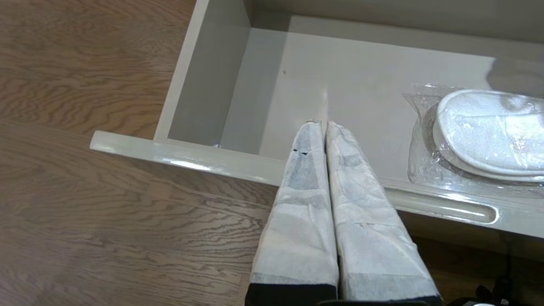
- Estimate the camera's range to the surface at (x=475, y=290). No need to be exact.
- 0.76m
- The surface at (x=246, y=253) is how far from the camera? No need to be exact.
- 0.88m
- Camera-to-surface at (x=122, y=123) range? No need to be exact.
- 1.03m
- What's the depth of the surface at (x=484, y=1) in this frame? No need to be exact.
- 0.44m
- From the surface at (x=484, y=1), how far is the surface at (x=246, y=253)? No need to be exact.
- 0.71m
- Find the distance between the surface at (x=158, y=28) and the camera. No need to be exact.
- 1.10m
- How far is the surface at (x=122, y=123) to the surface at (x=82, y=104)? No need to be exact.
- 0.15m
